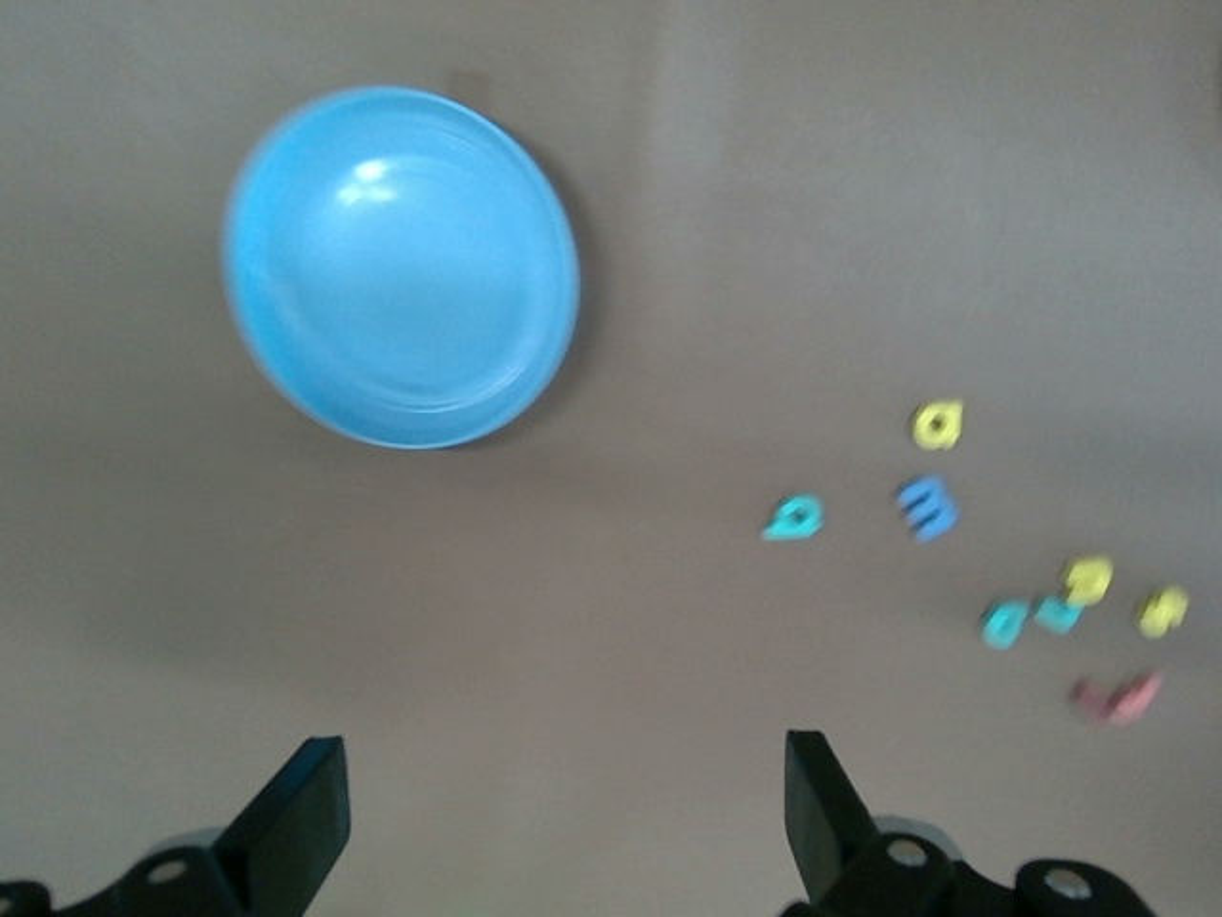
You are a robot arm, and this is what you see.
**Question:** teleop here, will the blue plate at column 401, row 256 fit between the pads at 50 centimetres open? Return a boolean.
**Answer:** True

**Question:** i need the depth for the blue plate at column 401, row 256
**Answer:** 43.1 centimetres

